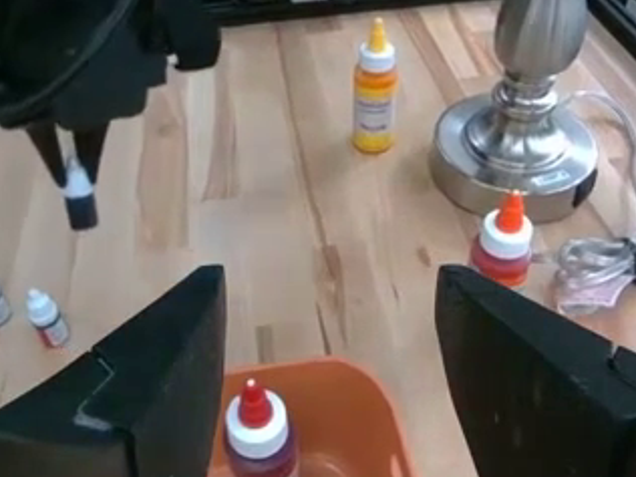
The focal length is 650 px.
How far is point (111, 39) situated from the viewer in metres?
0.294

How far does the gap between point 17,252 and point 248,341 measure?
0.665 ft

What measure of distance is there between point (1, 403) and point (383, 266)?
27.1 cm

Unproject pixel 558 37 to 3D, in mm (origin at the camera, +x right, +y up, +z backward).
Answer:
(159, 133, -433)

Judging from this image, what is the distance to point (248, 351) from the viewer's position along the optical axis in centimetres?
43.6

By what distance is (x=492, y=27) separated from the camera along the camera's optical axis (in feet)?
2.317

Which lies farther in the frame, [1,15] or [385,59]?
[385,59]

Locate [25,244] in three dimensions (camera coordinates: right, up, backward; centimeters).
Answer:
(-22.9, -0.5, -50.2)

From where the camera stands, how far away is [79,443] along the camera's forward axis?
54 mm

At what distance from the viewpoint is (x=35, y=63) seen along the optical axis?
30.3 centimetres

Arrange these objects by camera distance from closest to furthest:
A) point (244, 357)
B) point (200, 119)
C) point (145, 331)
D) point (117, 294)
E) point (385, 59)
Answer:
1. point (145, 331)
2. point (244, 357)
3. point (117, 294)
4. point (385, 59)
5. point (200, 119)

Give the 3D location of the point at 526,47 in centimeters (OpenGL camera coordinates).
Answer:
(14.0, 13.0, -44.2)

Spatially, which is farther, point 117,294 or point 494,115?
point 494,115

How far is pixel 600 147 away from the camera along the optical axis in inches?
22.31

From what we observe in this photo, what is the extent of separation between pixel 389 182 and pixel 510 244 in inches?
7.30

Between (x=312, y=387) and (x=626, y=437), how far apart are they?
28.7 cm

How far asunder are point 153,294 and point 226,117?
0.686 feet

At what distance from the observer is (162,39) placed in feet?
1.145

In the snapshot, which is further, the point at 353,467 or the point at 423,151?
the point at 423,151

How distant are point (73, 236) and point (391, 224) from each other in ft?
0.818

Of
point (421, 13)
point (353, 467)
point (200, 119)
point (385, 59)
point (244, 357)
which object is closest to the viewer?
point (353, 467)

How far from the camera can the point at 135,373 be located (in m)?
0.070

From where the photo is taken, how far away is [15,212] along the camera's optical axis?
0.526 metres
